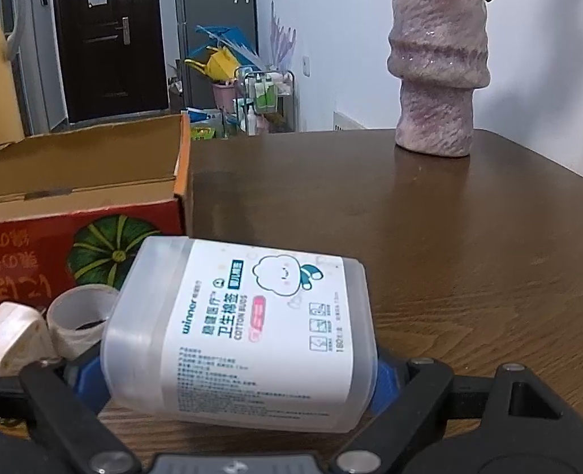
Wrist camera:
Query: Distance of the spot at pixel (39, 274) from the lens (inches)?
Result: About 8.3in
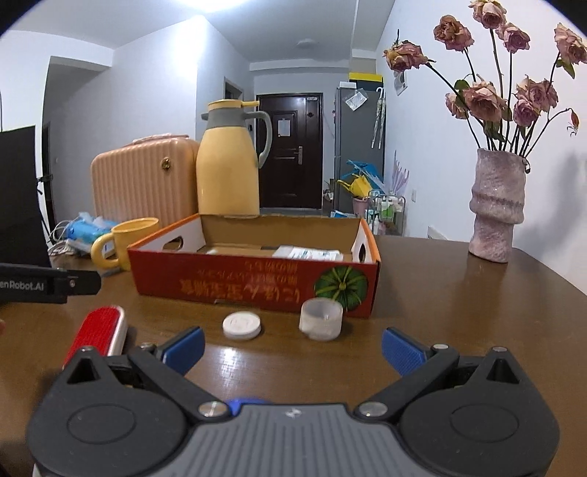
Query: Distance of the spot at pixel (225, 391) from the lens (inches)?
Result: About 8.1in
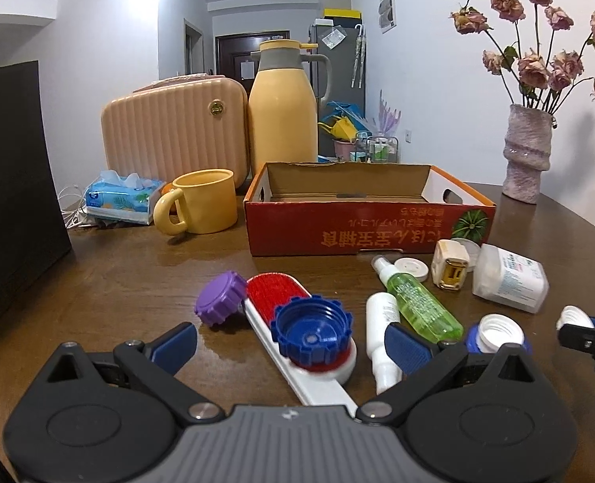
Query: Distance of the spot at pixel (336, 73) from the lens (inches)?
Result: About 106.1in
